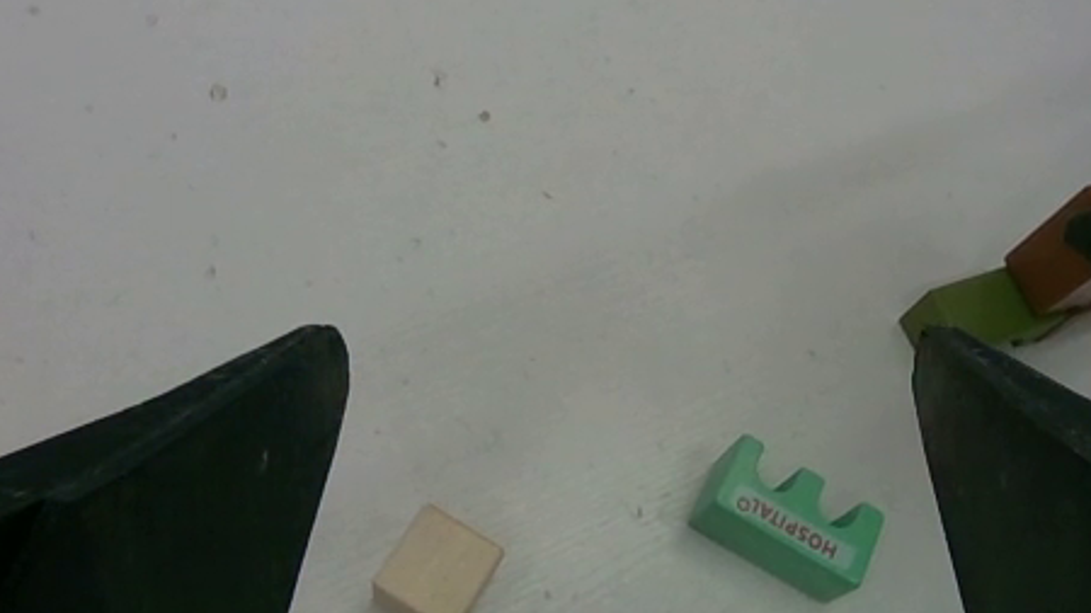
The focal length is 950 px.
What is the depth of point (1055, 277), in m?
0.385
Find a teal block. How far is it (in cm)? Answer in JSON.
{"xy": [779, 531], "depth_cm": 32.6}
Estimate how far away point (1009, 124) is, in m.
0.506
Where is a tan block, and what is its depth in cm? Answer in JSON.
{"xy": [432, 580], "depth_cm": 28.7}
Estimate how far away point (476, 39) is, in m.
0.437
